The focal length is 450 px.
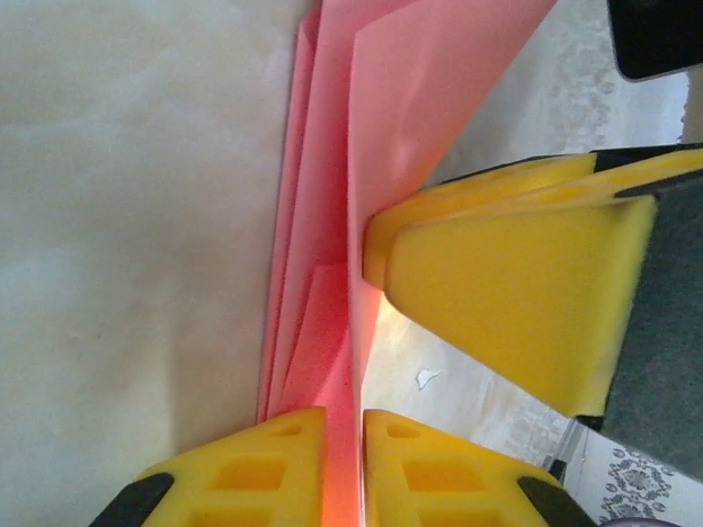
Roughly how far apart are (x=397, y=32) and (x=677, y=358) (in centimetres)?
8.0

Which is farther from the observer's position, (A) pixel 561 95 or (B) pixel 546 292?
(A) pixel 561 95

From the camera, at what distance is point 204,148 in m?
0.067

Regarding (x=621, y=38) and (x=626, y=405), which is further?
(x=621, y=38)

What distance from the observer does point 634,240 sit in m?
0.061

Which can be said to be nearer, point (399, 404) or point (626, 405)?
point (626, 405)

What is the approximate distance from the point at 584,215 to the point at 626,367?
2.3 centimetres

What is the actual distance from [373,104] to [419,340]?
75 mm

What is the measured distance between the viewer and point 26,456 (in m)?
0.054

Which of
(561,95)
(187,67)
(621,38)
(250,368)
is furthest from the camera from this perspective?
(561,95)

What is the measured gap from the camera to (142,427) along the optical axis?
0.217 ft

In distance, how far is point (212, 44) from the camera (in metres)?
0.065

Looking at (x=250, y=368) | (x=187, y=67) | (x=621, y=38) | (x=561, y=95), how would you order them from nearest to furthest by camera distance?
(x=187, y=67) → (x=250, y=368) → (x=621, y=38) → (x=561, y=95)

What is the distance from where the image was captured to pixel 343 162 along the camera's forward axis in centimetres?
9.1

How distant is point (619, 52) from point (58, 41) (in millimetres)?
133

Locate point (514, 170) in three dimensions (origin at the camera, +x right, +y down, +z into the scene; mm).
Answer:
(41, -24, 114)

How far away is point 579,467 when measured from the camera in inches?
24.51

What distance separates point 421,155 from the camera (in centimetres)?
11.2

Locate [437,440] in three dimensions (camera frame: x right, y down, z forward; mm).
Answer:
(15, 30, 75)

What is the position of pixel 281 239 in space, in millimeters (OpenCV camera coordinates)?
(-13, -4, 83)

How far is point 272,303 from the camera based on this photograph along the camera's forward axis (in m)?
0.084

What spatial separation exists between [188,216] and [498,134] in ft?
0.425

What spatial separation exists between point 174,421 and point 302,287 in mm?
33
